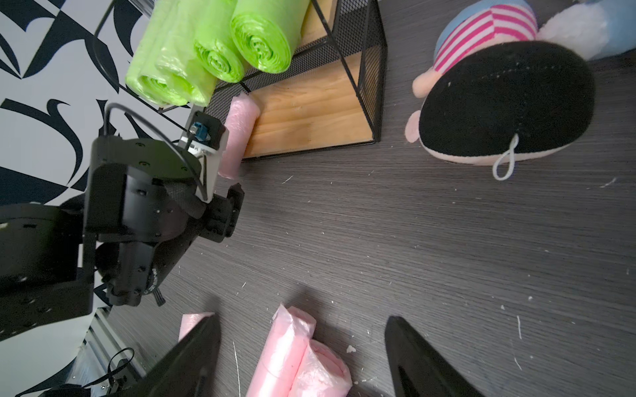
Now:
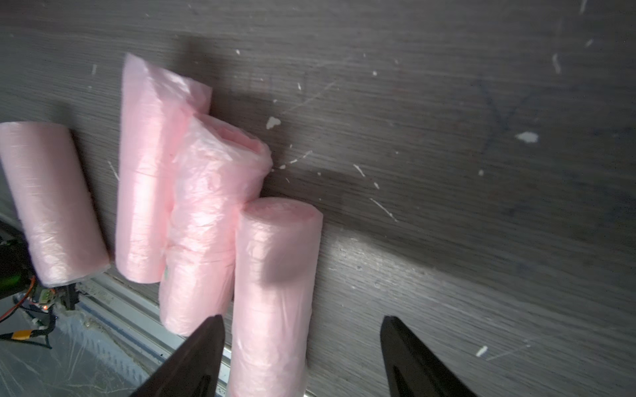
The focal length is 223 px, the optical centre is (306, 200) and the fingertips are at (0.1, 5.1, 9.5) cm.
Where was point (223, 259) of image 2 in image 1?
out of view
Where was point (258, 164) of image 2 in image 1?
[345, 387]
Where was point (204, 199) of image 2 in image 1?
out of view
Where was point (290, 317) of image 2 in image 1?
out of view
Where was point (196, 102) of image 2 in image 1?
[310, 334]
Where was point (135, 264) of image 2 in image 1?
out of view
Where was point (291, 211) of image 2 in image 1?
out of view
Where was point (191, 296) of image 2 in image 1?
out of view
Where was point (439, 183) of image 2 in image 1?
out of view
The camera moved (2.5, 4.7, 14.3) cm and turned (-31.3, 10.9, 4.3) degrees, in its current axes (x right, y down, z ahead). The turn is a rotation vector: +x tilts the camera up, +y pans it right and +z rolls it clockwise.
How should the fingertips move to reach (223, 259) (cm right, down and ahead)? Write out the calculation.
Match in image 1: out of view, so can't triangulate
Depth by eye ≈ 14.0 cm
Right of the camera ≈ -5.2 cm
Down from the camera ≈ 3.5 cm
Offset = (right, down, depth) − fingertips = (-5.2, 3.5, 14.0) − (0.1, 5.1, 9.5) = (-5.3, -1.6, 4.5) cm
Would closing now pinch that exact spot? no
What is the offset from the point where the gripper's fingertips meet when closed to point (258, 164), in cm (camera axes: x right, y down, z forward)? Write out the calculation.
Match in image 1: (345, 387)
Lens distortion: small, but non-square pixels can throw off triangulation
Depth by eye ≈ 12.2 cm
Right of the camera ≈ -2.6 cm
Down from the camera ≈ -1.8 cm
Offset = (right, down, depth) − fingertips = (-2.6, -1.8, 12.2) − (0.1, 5.1, 9.5) = (-2.7, -6.9, 2.7) cm
Would closing now pinch that exact spot? no
